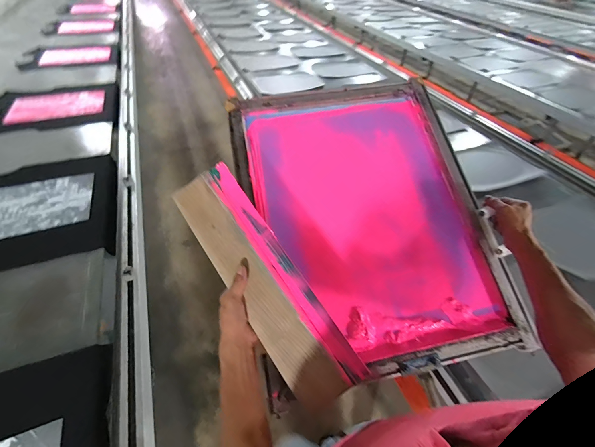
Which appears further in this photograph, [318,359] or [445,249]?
[445,249]

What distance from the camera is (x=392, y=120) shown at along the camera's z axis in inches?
30.82

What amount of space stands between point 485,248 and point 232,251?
545 millimetres

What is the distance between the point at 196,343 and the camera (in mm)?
1486

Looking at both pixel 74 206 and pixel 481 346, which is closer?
pixel 481 346

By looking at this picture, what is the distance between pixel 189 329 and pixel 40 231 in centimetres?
80.4

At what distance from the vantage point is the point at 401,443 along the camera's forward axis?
298mm

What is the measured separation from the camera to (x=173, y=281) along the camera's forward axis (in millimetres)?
1647

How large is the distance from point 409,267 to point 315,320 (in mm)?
285

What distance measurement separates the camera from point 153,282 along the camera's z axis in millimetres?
1581

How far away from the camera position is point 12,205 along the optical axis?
1075mm

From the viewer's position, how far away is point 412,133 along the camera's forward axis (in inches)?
30.40

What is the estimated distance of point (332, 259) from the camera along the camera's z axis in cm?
64.9

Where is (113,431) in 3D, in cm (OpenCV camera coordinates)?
(-39.4, 44.5, 61.6)

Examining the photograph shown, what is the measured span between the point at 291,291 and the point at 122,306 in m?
0.58

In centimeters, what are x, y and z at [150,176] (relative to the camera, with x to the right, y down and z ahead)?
(-115.4, -37.0, 225.9)

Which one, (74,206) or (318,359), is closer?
(318,359)

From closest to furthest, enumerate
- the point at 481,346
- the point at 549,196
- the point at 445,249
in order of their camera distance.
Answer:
the point at 481,346 < the point at 445,249 < the point at 549,196

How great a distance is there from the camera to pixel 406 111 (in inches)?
30.86

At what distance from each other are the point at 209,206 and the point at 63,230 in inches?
33.32

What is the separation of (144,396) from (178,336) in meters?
0.84

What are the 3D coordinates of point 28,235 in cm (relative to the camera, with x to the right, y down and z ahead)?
(-93.7, 4.3, 100.0)

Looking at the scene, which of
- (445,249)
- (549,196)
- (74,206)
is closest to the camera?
(445,249)
